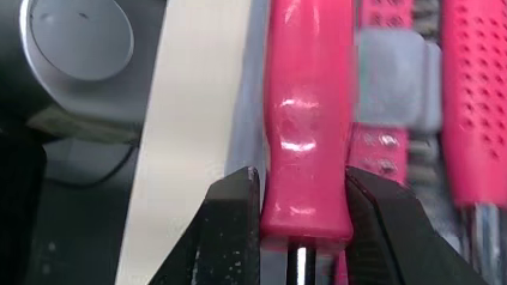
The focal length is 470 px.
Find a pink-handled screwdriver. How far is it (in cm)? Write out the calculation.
Pixel: (309, 68)
Edges: (269, 165), (344, 167)
Size in pixels = √((344 − 269)² + (167 − 165)²) = 75 px
Physical size ≈ 1.5 cm
Depth = focal length × physical size / size in pixels = 470 × 1.5 / 75 = 9.4 cm
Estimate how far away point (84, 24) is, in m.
0.250
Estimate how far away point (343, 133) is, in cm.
9.3
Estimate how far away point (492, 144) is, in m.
0.128
